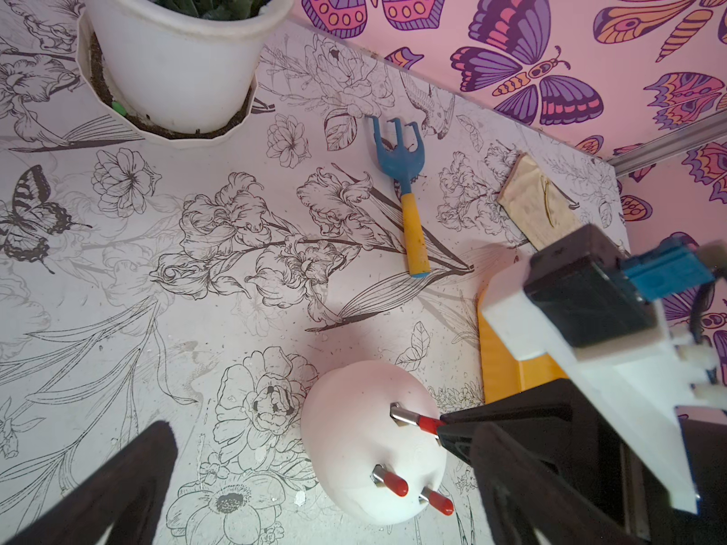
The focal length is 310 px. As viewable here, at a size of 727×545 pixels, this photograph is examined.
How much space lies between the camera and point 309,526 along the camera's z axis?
11.45 inches

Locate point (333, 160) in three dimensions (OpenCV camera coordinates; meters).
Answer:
(-0.041, -0.133, 0.381)

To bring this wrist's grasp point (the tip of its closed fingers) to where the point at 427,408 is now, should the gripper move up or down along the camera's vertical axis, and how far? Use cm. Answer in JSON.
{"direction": "down", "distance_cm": 5.2}

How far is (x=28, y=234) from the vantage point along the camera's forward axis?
21.5cm

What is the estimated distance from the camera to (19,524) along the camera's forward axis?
188 mm

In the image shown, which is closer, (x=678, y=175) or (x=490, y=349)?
(x=490, y=349)

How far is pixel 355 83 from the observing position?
1.393 feet

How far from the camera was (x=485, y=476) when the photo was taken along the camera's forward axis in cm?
9.8

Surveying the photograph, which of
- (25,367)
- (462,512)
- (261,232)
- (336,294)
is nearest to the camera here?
(25,367)

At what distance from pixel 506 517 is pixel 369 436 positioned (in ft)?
0.489

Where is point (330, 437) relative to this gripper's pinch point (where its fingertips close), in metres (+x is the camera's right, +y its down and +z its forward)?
(-0.015, 0.071, 0.142)

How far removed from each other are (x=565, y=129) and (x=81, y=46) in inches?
31.33

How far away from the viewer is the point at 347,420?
0.767 ft

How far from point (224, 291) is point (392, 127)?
1.033ft

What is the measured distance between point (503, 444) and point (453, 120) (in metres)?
0.517

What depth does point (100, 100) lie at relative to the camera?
0.250 meters

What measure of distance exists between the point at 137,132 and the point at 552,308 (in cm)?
34.4

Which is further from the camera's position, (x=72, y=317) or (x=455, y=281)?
(x=455, y=281)

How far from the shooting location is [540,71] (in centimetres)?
53.9

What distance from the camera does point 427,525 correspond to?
0.356 metres

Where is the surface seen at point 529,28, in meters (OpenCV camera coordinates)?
(0.234, -0.329, 0.468)

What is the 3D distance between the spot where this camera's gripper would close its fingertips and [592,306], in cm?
10.0

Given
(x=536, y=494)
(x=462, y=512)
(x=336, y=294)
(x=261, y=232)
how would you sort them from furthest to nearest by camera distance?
(x=462, y=512) → (x=336, y=294) → (x=261, y=232) → (x=536, y=494)

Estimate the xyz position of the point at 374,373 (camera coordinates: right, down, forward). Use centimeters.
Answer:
(0.7, 7.8, 25.9)

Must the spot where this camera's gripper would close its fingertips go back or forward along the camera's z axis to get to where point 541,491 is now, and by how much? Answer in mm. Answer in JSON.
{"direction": "back", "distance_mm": 19}

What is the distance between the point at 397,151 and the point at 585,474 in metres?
0.357

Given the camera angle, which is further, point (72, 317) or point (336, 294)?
point (336, 294)
